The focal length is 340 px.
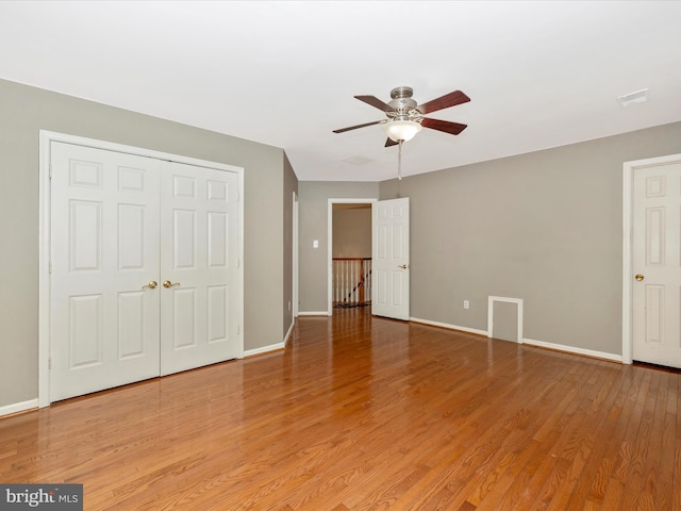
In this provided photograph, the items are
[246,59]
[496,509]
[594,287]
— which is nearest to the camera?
[496,509]

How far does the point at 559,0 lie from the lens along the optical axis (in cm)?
175

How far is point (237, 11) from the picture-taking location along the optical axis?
182 cm

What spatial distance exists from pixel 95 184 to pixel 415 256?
455cm

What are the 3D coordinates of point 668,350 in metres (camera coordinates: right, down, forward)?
(3.50, 1.01, 3.57)

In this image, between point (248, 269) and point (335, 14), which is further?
point (248, 269)

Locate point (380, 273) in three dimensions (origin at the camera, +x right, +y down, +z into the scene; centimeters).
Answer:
(74, 33, 625)

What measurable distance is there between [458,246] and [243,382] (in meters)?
3.73

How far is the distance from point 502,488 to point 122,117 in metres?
4.02

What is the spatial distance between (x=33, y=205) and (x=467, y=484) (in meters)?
3.64

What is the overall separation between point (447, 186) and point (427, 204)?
17.9 inches

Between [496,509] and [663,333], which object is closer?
[496,509]

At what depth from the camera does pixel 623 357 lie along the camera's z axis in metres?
3.76

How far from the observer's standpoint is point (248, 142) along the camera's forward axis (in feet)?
13.0

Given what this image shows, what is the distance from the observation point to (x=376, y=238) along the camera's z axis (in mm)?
6297

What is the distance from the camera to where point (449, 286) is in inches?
212

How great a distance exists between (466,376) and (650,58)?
2927mm

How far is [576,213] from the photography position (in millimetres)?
4117

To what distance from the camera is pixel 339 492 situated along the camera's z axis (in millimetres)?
1777

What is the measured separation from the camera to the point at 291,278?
5.45m

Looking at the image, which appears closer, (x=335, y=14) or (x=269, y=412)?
(x=335, y=14)

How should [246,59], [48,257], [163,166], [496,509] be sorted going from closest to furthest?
[496,509], [246,59], [48,257], [163,166]

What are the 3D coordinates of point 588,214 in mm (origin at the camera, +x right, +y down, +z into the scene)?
(2972, -490, 4016)
